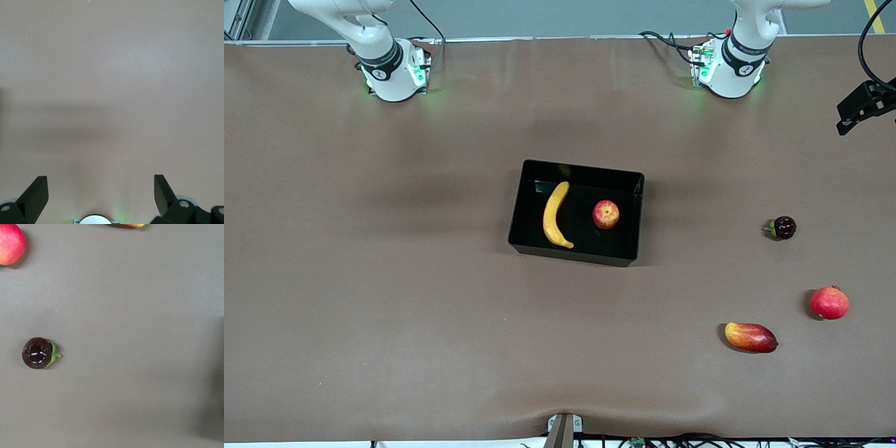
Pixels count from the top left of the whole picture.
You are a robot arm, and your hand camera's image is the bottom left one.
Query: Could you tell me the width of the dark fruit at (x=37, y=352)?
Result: About 0.070 m.
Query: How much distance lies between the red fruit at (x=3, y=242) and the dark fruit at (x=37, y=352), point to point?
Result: About 0.204 m.
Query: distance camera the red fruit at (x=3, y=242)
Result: About 0.540 m.
